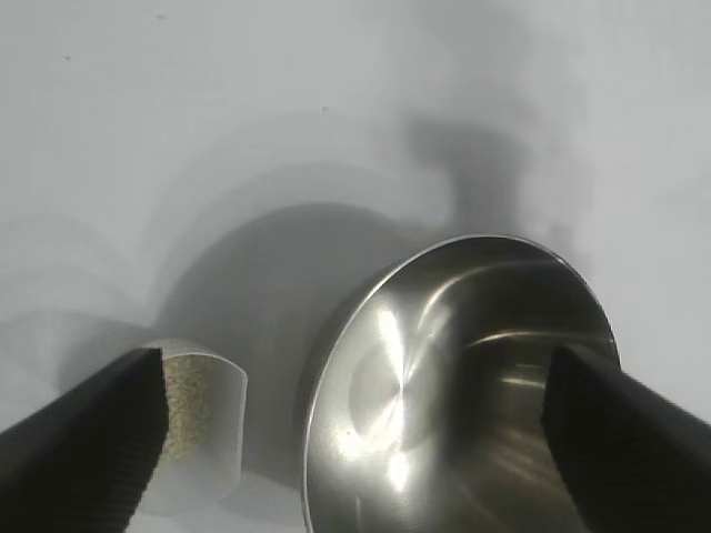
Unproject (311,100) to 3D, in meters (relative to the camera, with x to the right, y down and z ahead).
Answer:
(-0.033, -0.098, 0.370)

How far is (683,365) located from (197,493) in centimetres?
43.5

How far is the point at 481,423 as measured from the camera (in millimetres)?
380

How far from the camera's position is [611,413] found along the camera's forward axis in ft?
0.311

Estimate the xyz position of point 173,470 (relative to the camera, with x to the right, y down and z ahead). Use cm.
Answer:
(-10.3, 11.9, 31.5)

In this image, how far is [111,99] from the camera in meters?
0.315

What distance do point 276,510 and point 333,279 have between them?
14.6 centimetres

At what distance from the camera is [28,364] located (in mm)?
295

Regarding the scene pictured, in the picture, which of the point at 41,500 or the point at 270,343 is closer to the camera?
the point at 41,500

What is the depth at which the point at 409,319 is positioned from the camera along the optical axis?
0.375 metres

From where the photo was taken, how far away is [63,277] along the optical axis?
303 millimetres

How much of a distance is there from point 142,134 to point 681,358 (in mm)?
485

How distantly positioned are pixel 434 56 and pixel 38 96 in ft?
0.841

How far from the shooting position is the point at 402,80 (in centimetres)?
40.3

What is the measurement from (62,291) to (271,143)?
0.473 ft

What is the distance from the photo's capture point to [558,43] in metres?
0.471

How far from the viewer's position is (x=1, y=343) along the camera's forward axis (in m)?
0.290

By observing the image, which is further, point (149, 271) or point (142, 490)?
point (149, 271)

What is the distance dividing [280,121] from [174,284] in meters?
0.119

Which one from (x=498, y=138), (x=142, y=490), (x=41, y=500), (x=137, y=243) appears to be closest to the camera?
(x=41, y=500)

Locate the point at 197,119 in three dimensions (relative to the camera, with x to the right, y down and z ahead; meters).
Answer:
(-0.096, -0.078, 0.336)

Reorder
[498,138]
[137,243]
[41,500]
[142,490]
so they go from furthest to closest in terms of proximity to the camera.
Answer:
1. [498,138]
2. [137,243]
3. [142,490]
4. [41,500]

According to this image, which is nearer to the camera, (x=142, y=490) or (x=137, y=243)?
(x=142, y=490)
